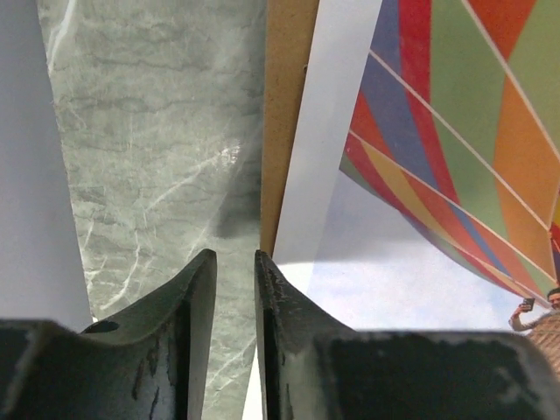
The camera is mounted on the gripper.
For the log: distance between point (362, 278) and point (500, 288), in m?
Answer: Approx. 0.05 m.
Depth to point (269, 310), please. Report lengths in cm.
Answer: Approx. 9 cm.
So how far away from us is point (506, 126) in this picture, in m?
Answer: Approx. 0.12 m.
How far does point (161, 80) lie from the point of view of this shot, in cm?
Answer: Approx. 13 cm.
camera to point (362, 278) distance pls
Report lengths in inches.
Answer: Approx. 6 in.
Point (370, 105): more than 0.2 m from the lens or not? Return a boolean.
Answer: False
